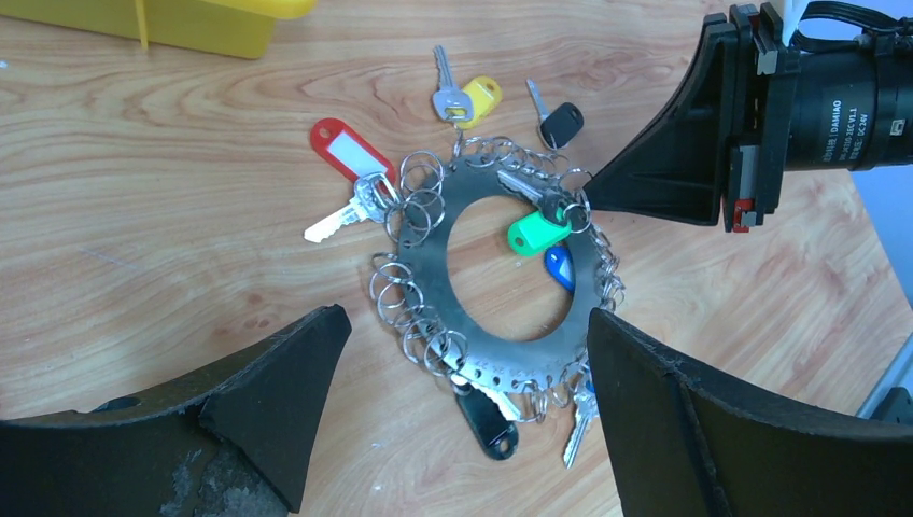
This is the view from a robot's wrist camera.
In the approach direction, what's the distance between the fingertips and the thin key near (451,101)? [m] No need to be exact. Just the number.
0.17
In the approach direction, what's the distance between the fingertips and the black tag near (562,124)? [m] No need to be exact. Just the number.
0.19
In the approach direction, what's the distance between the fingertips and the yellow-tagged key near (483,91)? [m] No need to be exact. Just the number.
0.19
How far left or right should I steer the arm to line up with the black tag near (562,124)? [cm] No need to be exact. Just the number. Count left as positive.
-7
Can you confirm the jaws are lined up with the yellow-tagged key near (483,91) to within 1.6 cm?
no
